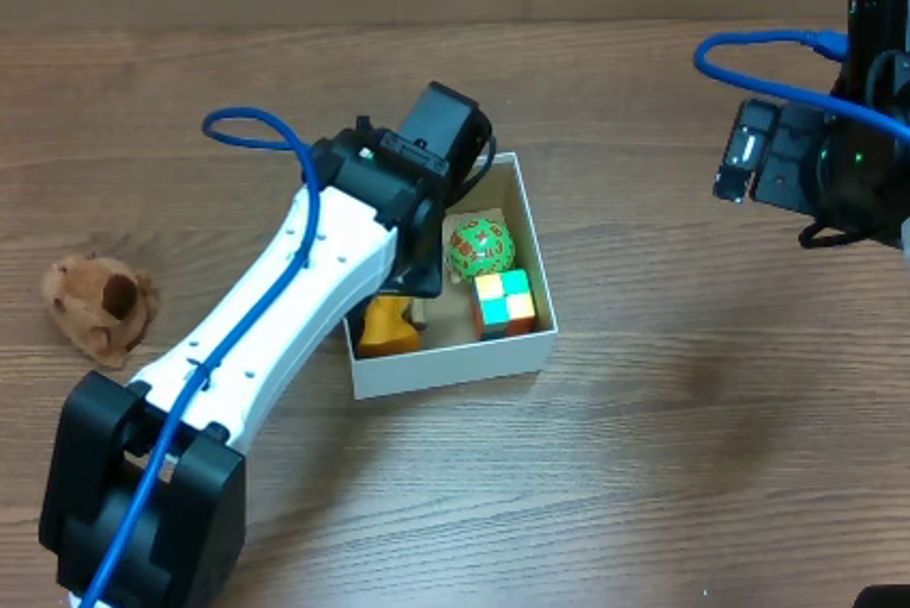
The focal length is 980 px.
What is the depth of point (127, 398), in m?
0.476
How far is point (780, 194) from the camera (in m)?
0.642
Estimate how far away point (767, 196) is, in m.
0.643
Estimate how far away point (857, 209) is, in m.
0.596
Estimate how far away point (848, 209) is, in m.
0.601
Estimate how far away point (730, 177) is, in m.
0.669
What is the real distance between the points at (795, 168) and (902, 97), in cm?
15.4
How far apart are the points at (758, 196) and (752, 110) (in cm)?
6.2
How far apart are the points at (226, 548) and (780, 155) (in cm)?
43.0
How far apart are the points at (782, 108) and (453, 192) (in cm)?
22.0
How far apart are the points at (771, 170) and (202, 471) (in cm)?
42.1
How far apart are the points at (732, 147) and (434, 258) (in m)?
0.235
